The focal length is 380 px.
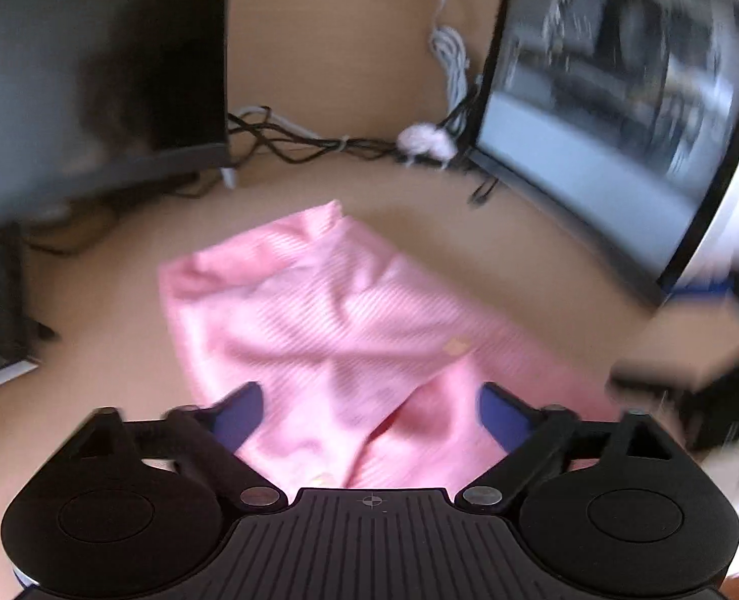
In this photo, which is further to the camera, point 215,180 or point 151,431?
point 215,180

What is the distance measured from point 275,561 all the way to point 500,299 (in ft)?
0.916

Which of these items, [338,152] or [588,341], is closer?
[588,341]

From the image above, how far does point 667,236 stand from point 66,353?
0.500 m

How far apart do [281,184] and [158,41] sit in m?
0.220

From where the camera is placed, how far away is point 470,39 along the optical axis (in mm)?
434

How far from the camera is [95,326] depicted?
20.6 cm

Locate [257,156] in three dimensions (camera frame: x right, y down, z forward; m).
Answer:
(-0.135, -0.172, 0.415)

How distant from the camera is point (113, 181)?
0.196m

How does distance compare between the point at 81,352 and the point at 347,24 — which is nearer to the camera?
the point at 81,352

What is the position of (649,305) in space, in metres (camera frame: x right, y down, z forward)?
(0.311, 0.007, 0.333)

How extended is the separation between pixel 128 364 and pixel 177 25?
0.209 m

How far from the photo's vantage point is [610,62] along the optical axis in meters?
0.272

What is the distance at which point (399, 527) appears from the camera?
0.053 metres

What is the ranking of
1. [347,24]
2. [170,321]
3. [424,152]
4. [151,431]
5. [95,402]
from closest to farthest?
[151,431] → [95,402] → [170,321] → [347,24] → [424,152]

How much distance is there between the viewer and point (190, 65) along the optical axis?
18.0 centimetres

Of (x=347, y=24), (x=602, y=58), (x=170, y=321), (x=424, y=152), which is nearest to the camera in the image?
(x=170, y=321)

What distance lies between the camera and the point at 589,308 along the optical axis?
311mm

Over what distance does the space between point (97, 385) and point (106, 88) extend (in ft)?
0.594

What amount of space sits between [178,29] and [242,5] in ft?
0.684

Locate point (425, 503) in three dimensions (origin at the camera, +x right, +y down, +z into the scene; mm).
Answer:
(10, 36, 59)

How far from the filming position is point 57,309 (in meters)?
0.207

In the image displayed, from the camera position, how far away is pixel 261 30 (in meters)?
0.327
